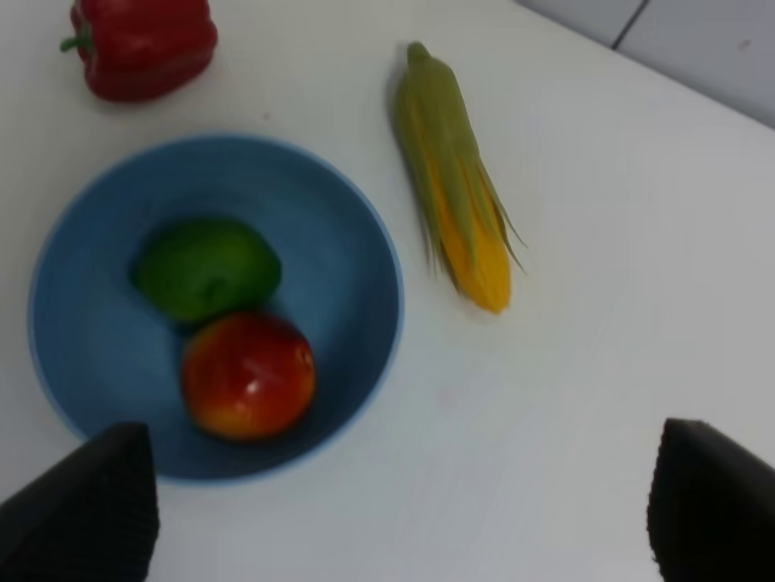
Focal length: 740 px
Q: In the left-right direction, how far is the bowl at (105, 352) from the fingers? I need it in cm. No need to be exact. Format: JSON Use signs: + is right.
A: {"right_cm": -16}
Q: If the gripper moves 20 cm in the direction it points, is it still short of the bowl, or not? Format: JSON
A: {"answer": true}
